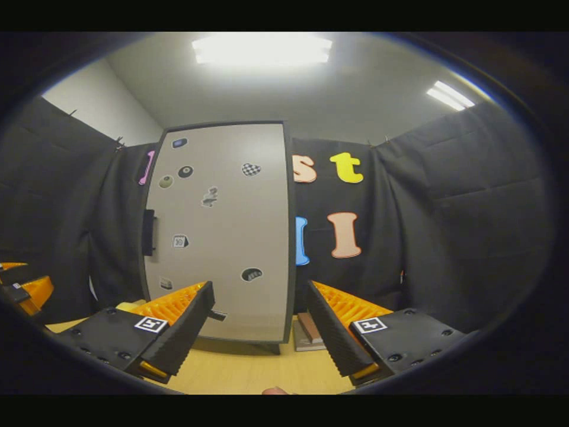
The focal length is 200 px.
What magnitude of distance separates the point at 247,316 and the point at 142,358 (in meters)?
0.390

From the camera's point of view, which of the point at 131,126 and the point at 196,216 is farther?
the point at 131,126

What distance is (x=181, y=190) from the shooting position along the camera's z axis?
1.387 feet

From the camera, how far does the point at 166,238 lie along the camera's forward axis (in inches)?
15.49

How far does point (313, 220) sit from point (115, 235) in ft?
3.484

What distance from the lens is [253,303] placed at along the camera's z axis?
1.246 ft

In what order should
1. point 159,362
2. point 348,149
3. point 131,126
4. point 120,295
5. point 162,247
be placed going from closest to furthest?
1. point 159,362
2. point 162,247
3. point 120,295
4. point 348,149
5. point 131,126

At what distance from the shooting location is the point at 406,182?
84.6cm

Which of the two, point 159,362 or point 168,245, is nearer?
point 159,362

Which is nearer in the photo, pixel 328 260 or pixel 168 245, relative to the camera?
pixel 168 245

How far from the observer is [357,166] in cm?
104.9

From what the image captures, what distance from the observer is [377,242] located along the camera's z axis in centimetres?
95.4

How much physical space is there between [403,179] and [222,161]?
0.874 m

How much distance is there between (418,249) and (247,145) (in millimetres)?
861

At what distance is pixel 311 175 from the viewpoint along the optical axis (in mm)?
1027

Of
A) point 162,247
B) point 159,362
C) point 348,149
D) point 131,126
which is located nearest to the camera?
point 159,362

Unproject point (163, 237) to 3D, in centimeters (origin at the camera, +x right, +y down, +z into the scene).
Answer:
(-28.3, 5.9, 39.3)

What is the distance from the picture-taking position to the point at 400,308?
74.6 centimetres

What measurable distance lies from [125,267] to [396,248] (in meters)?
1.415

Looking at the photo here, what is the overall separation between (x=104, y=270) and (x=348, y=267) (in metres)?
1.360

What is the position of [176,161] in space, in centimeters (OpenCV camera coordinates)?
(-27.6, -16.7, 44.5)

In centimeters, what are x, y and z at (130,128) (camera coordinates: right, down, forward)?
(-188.8, -133.5, 170.1)

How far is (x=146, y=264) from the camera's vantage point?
0.375 metres
